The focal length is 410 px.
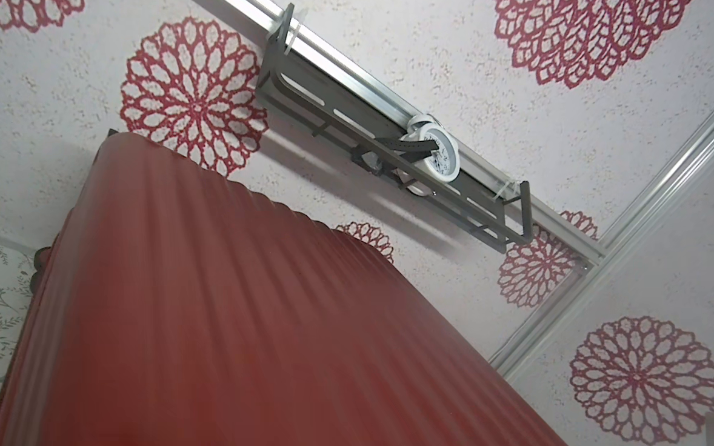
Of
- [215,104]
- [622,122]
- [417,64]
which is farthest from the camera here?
[622,122]

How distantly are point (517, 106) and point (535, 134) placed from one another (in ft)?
0.21

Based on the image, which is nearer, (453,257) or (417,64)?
(417,64)

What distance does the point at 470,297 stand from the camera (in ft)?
2.85

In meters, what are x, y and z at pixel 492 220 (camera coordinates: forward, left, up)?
(0.648, -0.186, 0.000)

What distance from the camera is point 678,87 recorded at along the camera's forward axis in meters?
0.82

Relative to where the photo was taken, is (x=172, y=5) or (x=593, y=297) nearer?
(x=172, y=5)

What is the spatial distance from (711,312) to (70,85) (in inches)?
40.44

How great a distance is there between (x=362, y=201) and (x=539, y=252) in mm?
394

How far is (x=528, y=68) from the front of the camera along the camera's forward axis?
70.1cm

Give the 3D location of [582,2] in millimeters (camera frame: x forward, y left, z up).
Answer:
(688, -304, 287)

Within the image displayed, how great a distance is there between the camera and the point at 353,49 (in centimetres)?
58.7

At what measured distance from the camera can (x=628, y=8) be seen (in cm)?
72.2

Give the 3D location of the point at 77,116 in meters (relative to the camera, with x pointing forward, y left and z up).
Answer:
(0.475, 0.361, 0.132)

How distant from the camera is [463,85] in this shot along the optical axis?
26.50 inches

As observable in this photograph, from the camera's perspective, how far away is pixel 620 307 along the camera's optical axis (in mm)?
897

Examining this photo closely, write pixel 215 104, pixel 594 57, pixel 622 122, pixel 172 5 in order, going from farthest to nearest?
pixel 622 122, pixel 594 57, pixel 215 104, pixel 172 5

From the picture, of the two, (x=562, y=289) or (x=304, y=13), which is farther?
(x=562, y=289)

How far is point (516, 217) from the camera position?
74.4 cm

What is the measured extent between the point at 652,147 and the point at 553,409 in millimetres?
490

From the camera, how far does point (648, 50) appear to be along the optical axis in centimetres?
76.6

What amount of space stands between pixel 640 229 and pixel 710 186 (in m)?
0.11

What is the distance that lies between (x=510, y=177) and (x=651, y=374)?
1.356 feet
